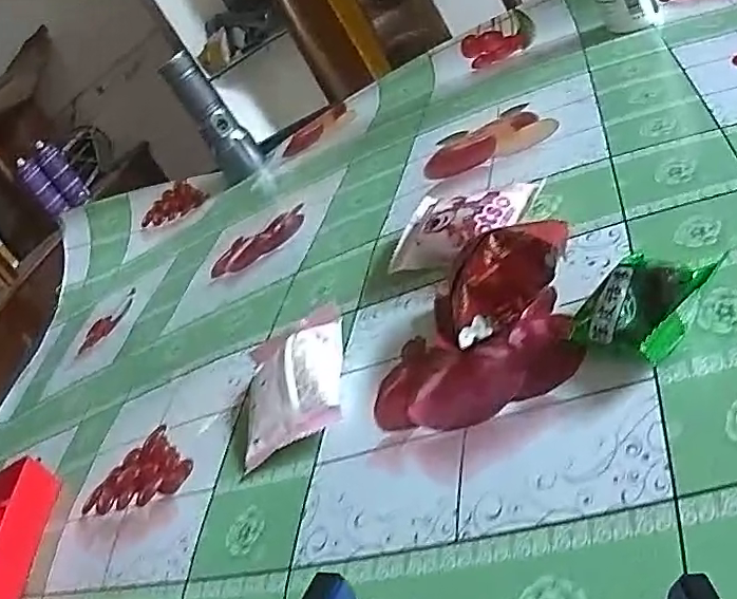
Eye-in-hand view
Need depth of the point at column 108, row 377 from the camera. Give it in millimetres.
474 mm
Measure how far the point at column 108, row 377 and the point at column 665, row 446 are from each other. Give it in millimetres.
418 mm
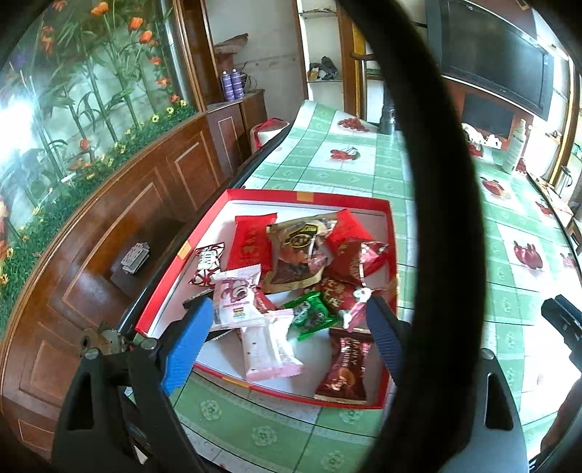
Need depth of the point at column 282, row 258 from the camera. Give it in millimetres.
237 mm
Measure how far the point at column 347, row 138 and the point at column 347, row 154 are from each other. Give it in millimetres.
101 mm
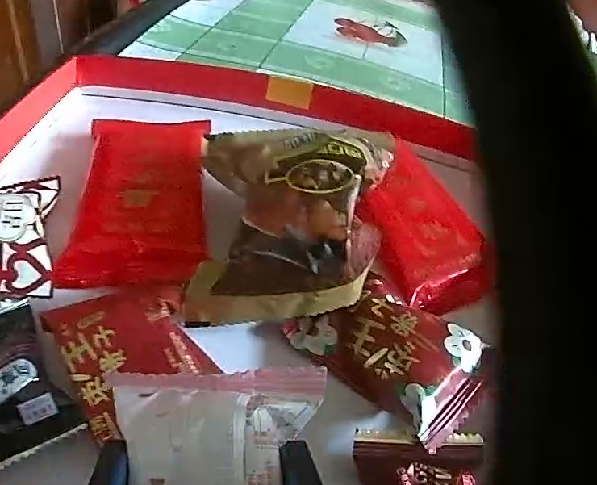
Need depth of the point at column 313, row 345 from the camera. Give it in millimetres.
178 mm
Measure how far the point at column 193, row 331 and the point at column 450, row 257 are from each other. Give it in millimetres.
113 mm
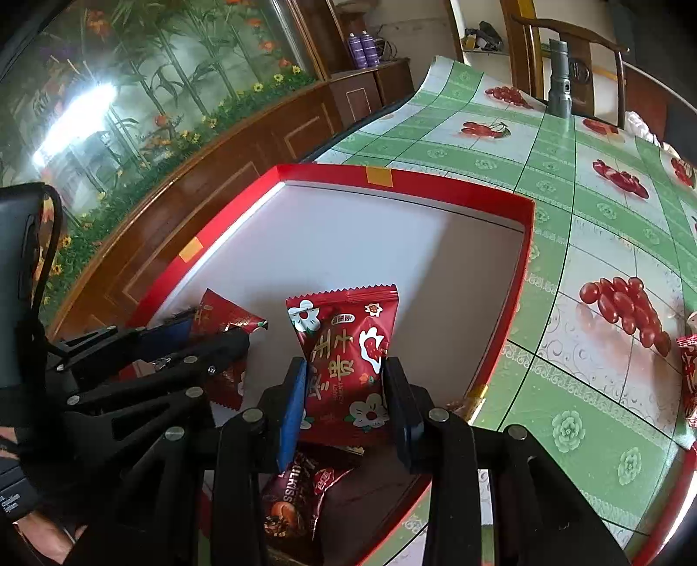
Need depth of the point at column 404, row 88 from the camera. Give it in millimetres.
1172 mm
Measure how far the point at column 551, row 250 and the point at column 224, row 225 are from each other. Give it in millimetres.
292 mm
